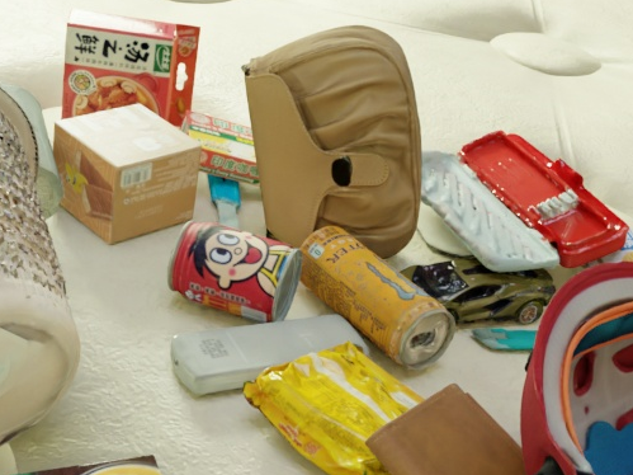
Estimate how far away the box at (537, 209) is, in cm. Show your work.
Endpoints: (422, 156), (628, 247)
True size ≈ 20.9 cm
Size in pixels = √((628 - 422)² + (247 - 156)²) = 225 px
Focal length ≈ 1160 px
Distance = focal length × true size / size in pixels = 1160 × 20.9 / 225 = 107.8 cm
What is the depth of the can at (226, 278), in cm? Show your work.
Endpoints: (174, 252), (295, 290)
True size ≈ 10.2 cm
Size in pixels = √((295 - 174)² + (290 - 252)²) = 127 px
Distance = focal length × true size / size in pixels = 1160 × 10.2 / 127 = 93.2 cm
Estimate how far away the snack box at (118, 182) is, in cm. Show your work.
Endpoints: (54, 156), (200, 156)
True size ≈ 12.9 cm
Size in pixels = 200 - 54 = 146 px
Distance = focal length × true size / size in pixels = 1160 × 12.9 / 146 = 102.5 cm
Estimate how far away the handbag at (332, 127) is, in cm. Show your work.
Endpoints: (379, 29), (379, 257)
True size ≈ 19.7 cm
Size in pixels = 257 - 29 = 228 px
Distance = focal length × true size / size in pixels = 1160 × 19.7 / 228 = 100.2 cm
